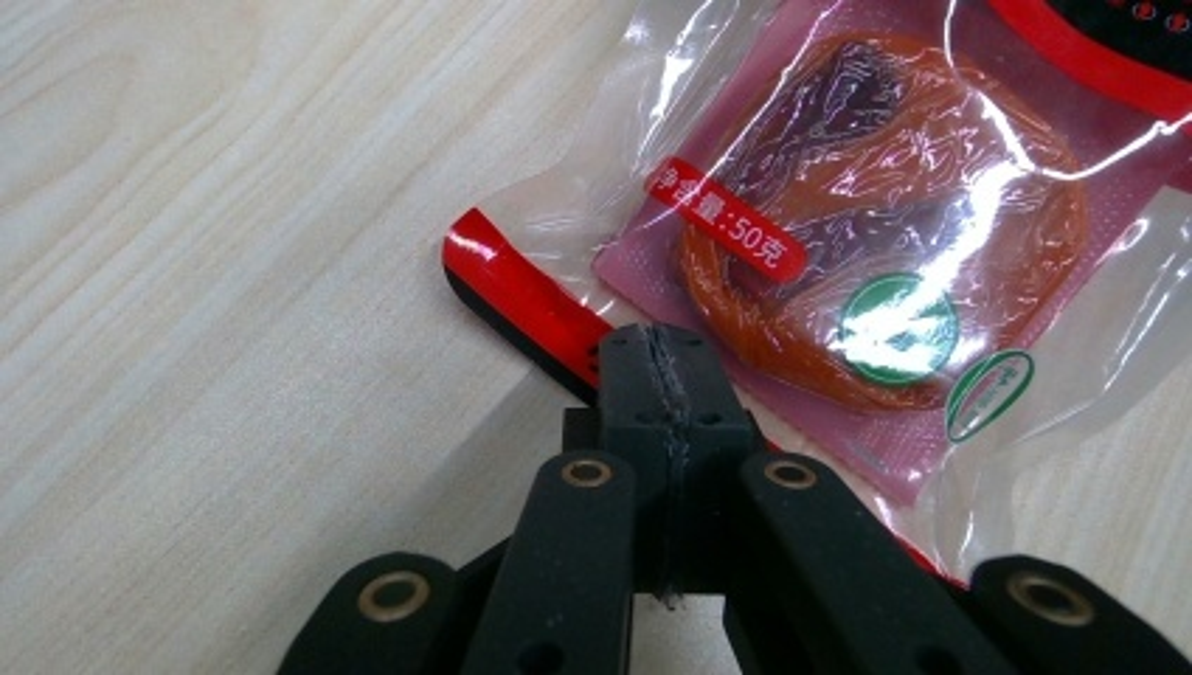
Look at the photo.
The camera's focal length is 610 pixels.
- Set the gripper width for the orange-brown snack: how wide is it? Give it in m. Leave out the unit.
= 0.056
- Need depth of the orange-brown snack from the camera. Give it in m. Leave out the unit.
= 0.097
